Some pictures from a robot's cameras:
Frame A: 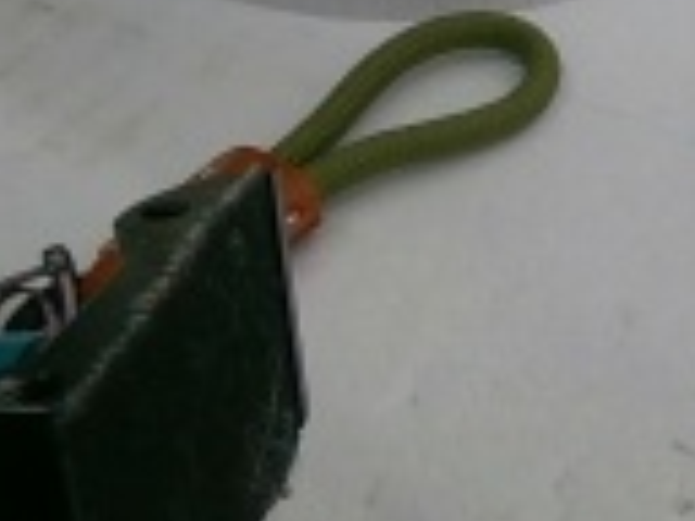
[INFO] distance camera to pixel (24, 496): 7.4 cm
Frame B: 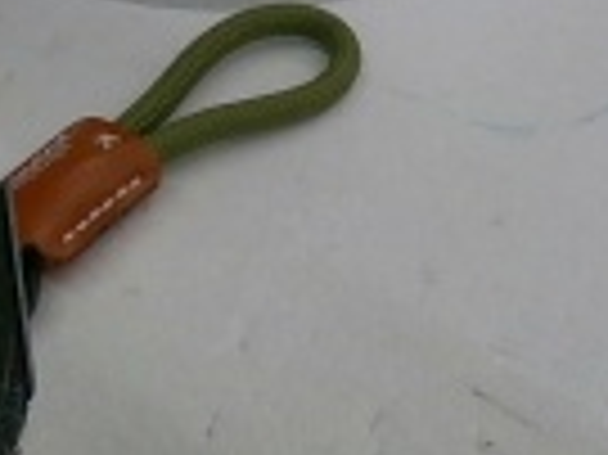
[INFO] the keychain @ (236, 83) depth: 22.6 cm
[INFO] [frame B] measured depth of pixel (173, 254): 19.1 cm
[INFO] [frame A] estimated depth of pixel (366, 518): 17.7 cm
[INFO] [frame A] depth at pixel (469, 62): 24.8 cm
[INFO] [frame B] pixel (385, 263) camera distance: 19.3 cm
